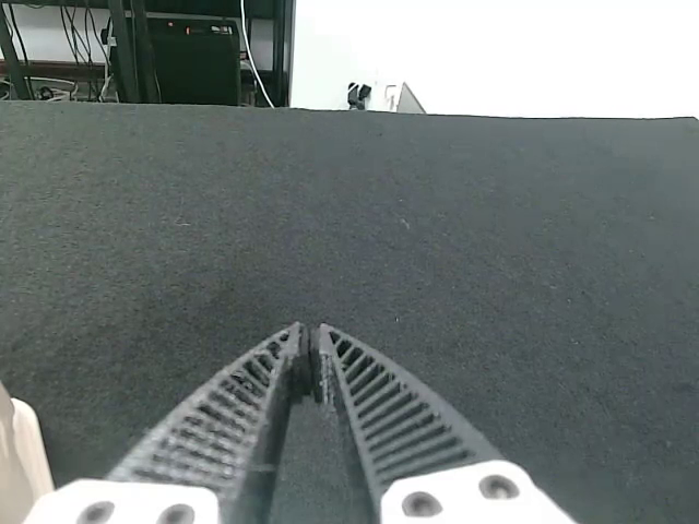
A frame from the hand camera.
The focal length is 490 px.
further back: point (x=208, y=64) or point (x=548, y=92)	point (x=208, y=64)
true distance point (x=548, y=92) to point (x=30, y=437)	1233 mm
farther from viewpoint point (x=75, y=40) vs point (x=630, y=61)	point (x=75, y=40)
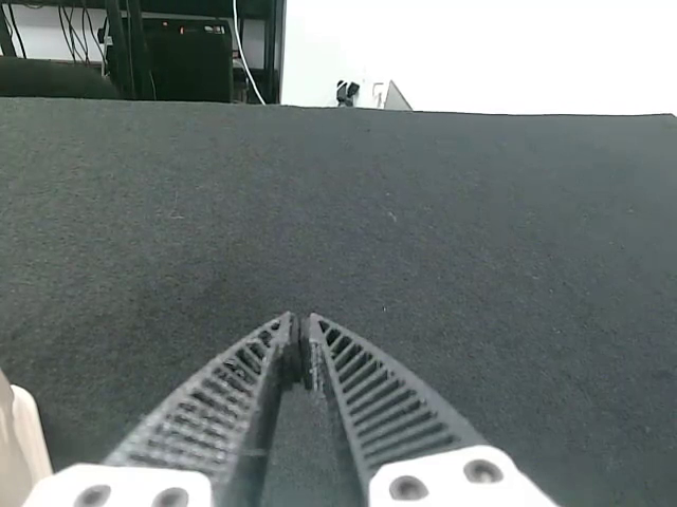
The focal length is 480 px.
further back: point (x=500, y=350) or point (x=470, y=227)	point (x=470, y=227)
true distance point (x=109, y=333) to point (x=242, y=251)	92 mm
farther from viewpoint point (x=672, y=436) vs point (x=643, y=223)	point (x=643, y=223)
